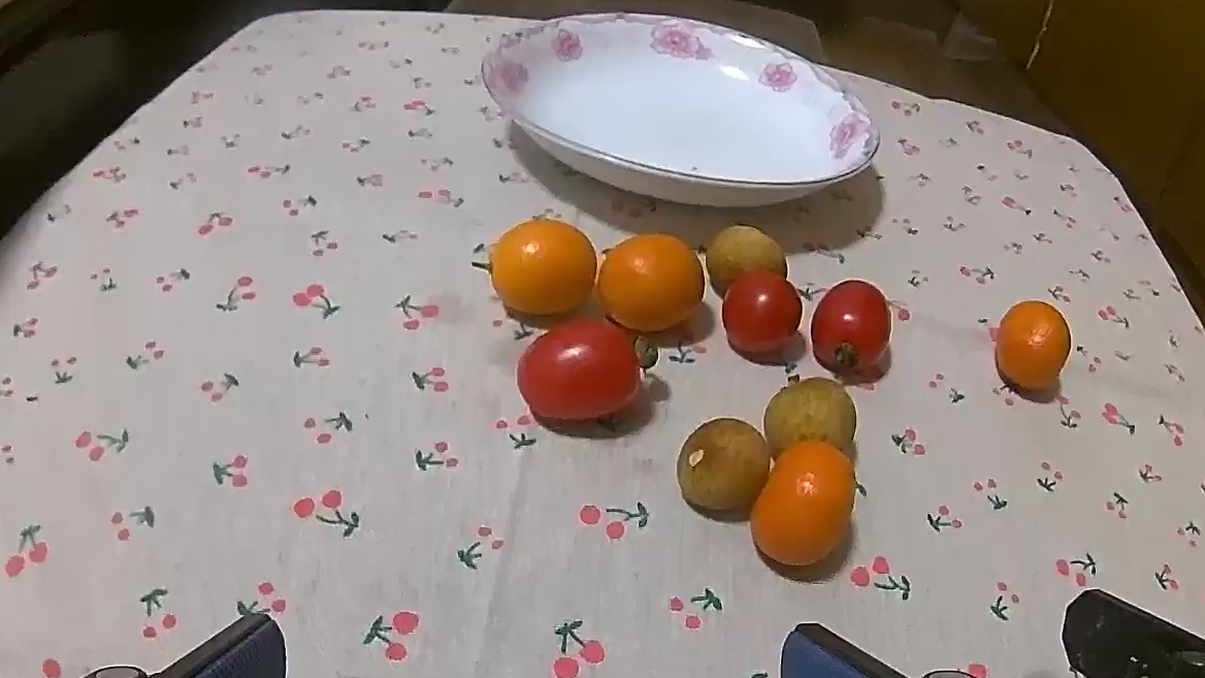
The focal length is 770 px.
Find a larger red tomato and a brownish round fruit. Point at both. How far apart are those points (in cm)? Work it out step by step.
Larger red tomato: pixel (580, 368), depth: about 22.3 cm
Brownish round fruit: pixel (745, 258), depth: about 26.6 cm
Difference in the image plane: about 7.7 cm
Depth difference = 26.6 - 22.3 = 4.3 cm
Straight-line distance = sqrt(difference in the image plane^2 + depth difference^2) = sqrt(7.7^2 + 4.3^2) = 8.8 cm
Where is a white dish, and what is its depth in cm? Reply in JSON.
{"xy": [681, 108], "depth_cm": 36.7}
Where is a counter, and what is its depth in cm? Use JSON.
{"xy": [129, 377], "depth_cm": 23.8}
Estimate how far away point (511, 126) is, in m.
0.356
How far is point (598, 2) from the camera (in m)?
0.517
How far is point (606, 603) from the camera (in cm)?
20.4
